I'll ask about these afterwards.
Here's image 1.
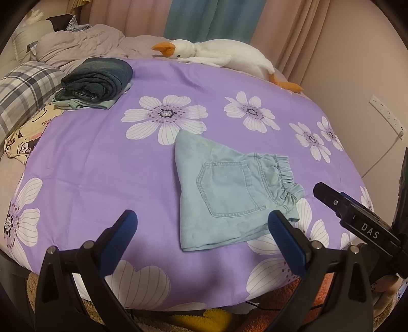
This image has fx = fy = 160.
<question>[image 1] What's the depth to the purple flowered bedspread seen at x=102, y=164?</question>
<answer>The depth is 0.252 metres.</answer>
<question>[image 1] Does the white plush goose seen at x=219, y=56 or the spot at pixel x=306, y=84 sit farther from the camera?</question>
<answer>the spot at pixel x=306, y=84</answer>
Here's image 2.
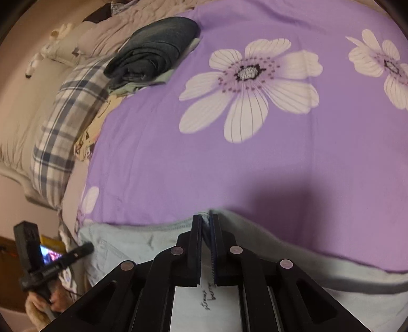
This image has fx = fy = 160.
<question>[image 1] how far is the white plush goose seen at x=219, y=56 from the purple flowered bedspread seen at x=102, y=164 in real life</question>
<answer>Looks like 0.743 metres.</answer>
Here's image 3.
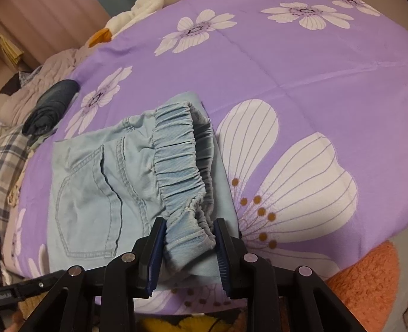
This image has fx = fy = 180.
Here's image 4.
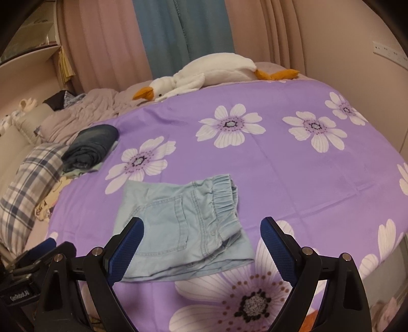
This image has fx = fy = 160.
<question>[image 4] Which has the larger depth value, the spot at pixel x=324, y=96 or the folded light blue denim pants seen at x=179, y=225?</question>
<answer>That would be the spot at pixel x=324, y=96.</answer>
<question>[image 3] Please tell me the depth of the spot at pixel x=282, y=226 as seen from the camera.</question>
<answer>Approximately 0.111 metres.</answer>
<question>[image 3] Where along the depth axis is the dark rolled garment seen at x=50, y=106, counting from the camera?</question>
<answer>The dark rolled garment seen at x=50, y=106 sits about 0.413 metres away.</answer>
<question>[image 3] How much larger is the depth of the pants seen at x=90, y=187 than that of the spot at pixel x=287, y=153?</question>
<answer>The pants seen at x=90, y=187 sits 0.024 metres further back.</answer>
